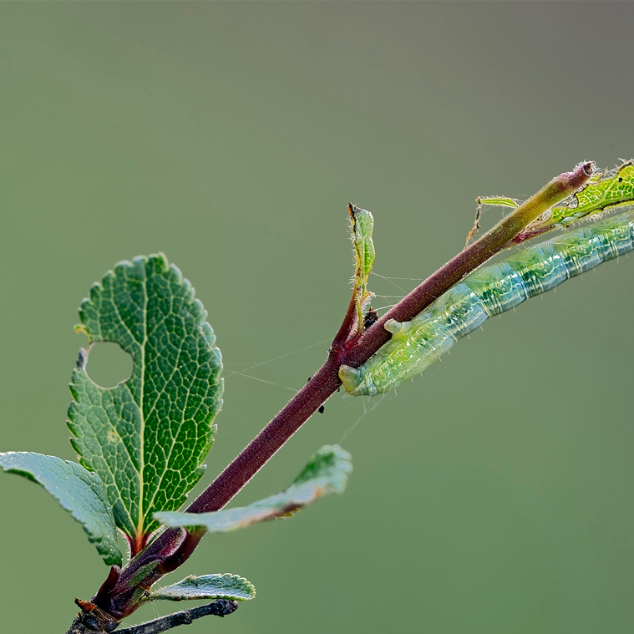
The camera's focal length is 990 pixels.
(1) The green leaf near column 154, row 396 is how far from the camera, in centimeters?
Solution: 5.8 centimeters
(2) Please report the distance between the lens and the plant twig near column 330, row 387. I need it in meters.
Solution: 0.059 meters
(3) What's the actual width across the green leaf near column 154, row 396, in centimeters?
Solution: 0.9 centimeters
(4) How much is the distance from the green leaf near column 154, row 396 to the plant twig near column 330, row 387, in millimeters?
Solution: 10 millimeters
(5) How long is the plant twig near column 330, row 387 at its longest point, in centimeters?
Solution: 4.0 centimeters
